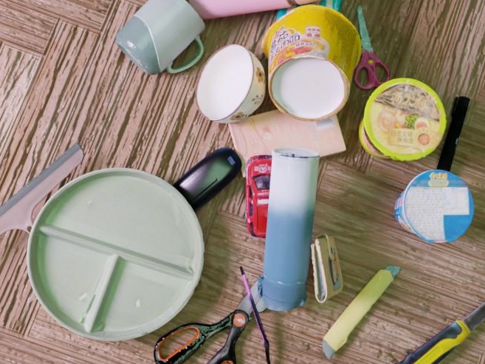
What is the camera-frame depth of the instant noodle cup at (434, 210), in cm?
95.5
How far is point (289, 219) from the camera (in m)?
0.877
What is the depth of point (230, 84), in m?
0.935
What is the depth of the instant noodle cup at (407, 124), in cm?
96.1
